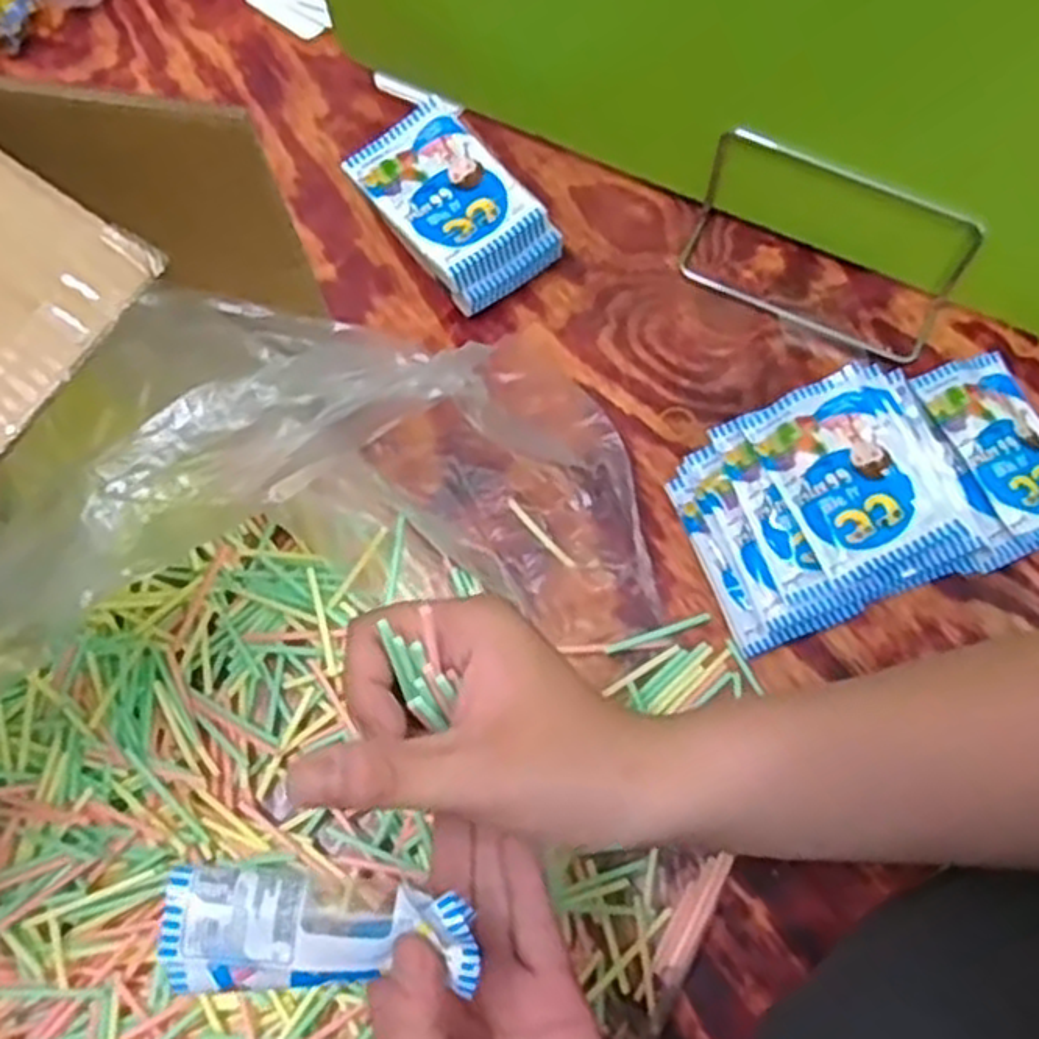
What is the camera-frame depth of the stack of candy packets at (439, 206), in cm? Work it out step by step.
Edges: (390, 127), (524, 285)
Actual size across the view ≈ 12.0 cm
Size in pixels = √((524 - 390)² + (285 - 127)²) = 207 px
Focal length ≈ 1050 px
Distance from the camera = focal length · actual size / size in pixels = 1050 · 12.0 / 207 = 60.9 cm
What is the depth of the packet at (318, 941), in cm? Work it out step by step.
Edges: (158, 931), (476, 939)
Actual size across the view ≈ 10.4 cm
Size in pixels = √((476 - 158)² + (939 - 931)²) = 318 px
Distance from the camera = focal length · actual size / size in pixels = 1050 · 10.4 / 318 = 34.3 cm
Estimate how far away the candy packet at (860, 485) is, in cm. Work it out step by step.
Edges: (833, 376), (940, 563)
Actual size across the view ≈ 11.1 cm
Size in pixels = √((940 - 833)² + (563 - 376)²) = 215 px
Distance from the camera = focal length · actual size / size in pixels = 1050 · 11.1 / 215 = 54.2 cm
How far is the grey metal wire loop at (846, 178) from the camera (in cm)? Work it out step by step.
Edges: (702, 201), (949, 299)
Actual size across the view ≈ 14.5 cm
Size in pixels = √((949 - 702)² + (299 - 201)²) = 266 px
Distance from the camera = focal length · actual size / size in pixels = 1050 · 14.5 / 266 = 57.2 cm
